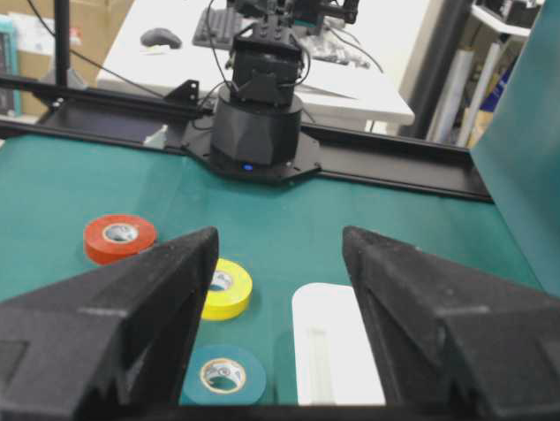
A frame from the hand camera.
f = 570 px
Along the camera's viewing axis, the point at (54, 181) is 719 millimeters out.
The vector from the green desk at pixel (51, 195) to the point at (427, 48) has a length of 2672 millimeters.
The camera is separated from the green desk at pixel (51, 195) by 692 millimeters.
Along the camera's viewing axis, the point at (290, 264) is 655 millimeters out.
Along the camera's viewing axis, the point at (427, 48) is 3009 millimeters out.
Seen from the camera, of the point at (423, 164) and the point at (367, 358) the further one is the point at (423, 164).
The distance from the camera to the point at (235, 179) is 811 millimeters.
